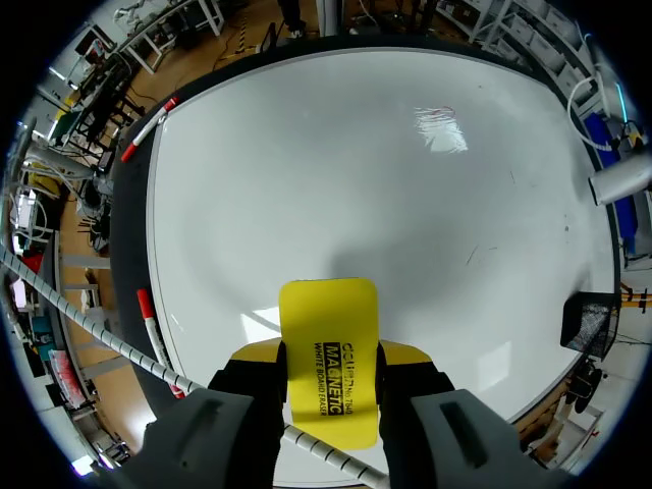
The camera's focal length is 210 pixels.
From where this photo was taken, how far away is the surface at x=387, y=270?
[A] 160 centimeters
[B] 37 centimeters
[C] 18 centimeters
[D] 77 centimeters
[C]
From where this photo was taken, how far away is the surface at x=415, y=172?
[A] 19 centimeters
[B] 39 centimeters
[A]
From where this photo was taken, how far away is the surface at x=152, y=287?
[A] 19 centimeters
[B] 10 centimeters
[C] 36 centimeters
[A]
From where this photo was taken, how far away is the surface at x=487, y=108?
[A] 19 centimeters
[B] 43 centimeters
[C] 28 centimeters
[A]
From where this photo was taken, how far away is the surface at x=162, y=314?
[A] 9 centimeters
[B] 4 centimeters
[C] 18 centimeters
[C]
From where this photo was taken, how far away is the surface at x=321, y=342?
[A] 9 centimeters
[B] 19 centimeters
[A]
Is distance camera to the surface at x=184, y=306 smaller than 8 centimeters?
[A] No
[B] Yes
[A]
